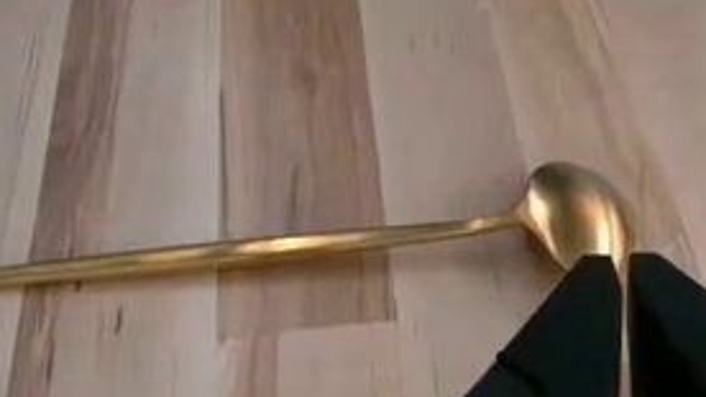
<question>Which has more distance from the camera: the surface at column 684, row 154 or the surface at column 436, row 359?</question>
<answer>the surface at column 684, row 154</answer>
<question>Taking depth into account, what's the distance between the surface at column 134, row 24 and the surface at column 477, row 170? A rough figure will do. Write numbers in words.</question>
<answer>twelve centimetres</answer>
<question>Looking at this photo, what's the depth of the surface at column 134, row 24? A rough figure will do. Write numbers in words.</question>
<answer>twenty-seven centimetres</answer>
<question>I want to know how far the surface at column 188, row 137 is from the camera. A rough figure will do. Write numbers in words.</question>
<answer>twenty-five centimetres</answer>
